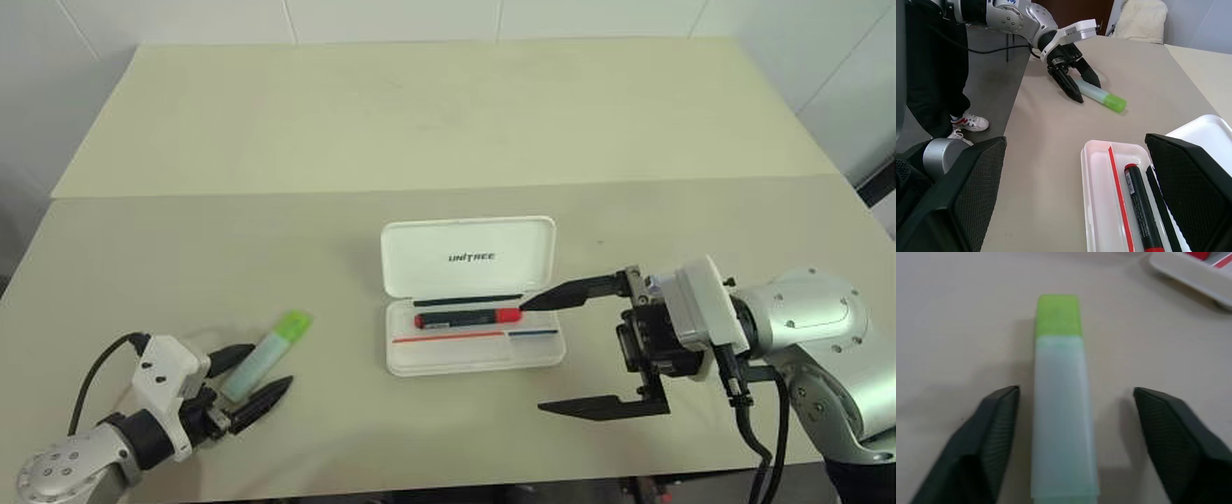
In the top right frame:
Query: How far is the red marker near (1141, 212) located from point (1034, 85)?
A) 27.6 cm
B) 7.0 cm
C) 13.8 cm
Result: A
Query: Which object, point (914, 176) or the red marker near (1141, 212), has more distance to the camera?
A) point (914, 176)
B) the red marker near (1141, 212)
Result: A
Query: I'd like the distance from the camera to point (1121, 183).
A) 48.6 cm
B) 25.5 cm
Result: B
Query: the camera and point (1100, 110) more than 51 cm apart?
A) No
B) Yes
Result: A
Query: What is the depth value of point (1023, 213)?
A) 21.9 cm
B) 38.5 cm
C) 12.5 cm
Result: A
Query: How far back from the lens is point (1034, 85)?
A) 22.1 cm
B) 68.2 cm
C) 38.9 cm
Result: C
